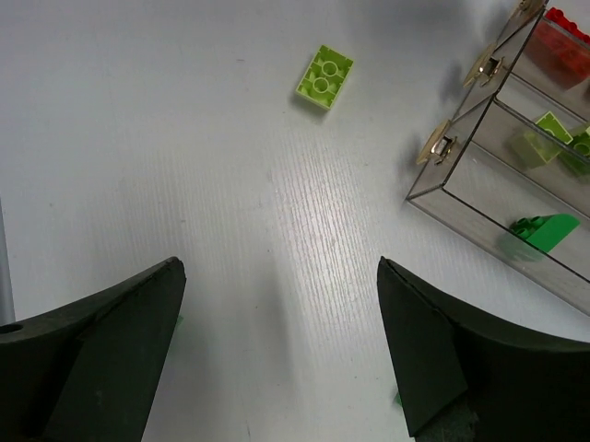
If a detector's box slid from the lime-green brick at (323, 82) onto the small green brick at (544, 232) by mistake, did it slide left or right?
Answer: right
If you widened the canvas to add room next to the lime-green brick at (323, 82) on the side away from the small green brick at (544, 232), which edge would you extend, left or right?
Answer: left
With pixel rows counted downward from the top edge, which has the larger row number, the lime-green brick at (323, 82) or the small green brick at (544, 232)?
Answer: the small green brick
